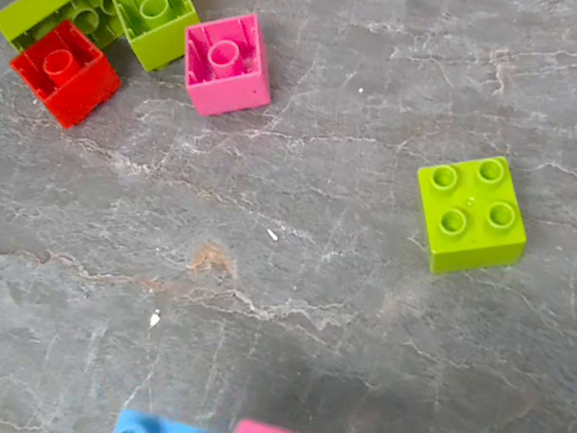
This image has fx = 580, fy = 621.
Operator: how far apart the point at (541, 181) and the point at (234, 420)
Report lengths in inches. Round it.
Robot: Around 5 in.
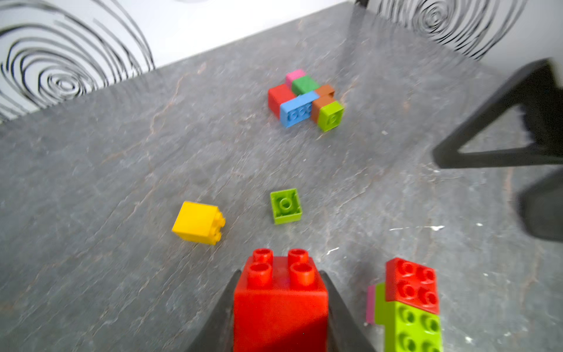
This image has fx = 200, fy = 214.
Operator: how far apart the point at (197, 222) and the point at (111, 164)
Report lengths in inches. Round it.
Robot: Around 7 in.
